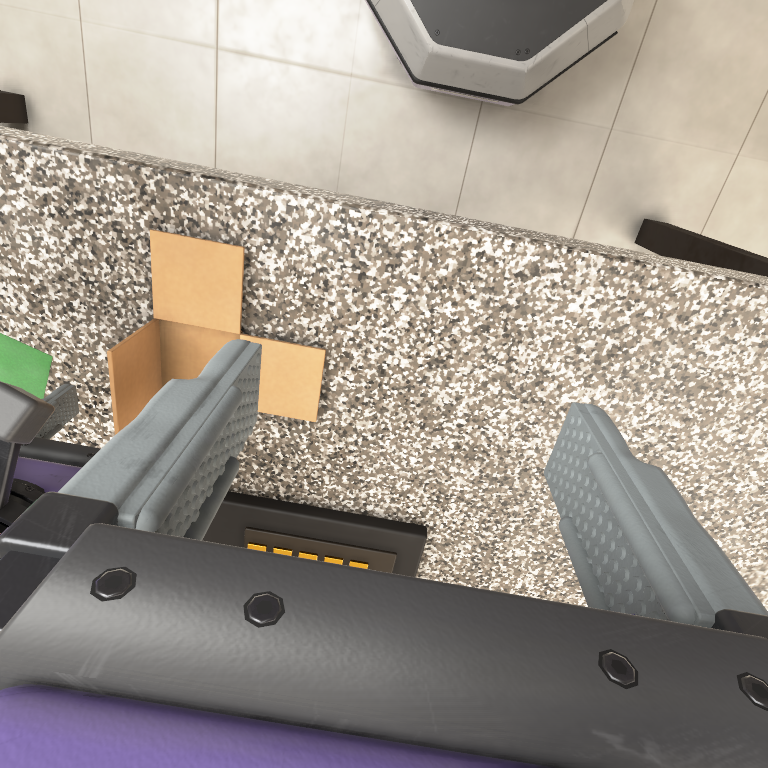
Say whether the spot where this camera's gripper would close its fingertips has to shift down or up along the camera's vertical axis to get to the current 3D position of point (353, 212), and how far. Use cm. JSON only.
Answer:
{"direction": "up", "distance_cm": 15.1}

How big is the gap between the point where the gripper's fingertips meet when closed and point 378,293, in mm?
293

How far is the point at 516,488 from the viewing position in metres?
0.521

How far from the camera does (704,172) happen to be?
3.706 feet

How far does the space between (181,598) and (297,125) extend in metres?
1.259

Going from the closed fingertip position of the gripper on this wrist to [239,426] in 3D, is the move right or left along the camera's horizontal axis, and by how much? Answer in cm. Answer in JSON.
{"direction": "left", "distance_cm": 4.8}

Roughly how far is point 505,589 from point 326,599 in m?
0.598

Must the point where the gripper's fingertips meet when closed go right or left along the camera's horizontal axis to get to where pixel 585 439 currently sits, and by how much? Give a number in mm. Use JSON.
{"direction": "right", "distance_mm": 47}

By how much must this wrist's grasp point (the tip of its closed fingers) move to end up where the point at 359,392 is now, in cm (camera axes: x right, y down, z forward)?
(-3.2, 0.0, 32.6)

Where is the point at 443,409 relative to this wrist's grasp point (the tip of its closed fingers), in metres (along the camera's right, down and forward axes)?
(0.051, 0.017, 0.329)

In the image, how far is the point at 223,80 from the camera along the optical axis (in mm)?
1100

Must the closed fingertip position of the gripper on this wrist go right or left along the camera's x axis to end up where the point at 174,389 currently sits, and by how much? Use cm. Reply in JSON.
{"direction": "left", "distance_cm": 5.7}

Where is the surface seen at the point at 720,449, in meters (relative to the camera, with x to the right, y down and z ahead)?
(0.336, 0.065, 0.485)

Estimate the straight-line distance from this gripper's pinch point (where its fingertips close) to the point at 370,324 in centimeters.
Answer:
30.0

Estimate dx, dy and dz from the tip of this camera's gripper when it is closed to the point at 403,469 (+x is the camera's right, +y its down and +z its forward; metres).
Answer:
(0.013, 0.083, 0.365)

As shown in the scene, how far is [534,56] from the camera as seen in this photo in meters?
0.842

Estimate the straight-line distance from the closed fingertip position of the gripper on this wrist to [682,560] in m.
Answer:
0.082

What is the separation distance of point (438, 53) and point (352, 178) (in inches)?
14.95

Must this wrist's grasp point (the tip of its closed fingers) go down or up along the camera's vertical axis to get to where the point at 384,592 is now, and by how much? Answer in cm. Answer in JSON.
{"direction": "down", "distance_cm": 1.8}

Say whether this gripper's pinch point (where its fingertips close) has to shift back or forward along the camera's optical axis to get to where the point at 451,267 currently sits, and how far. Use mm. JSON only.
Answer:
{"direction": "forward", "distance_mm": 265}
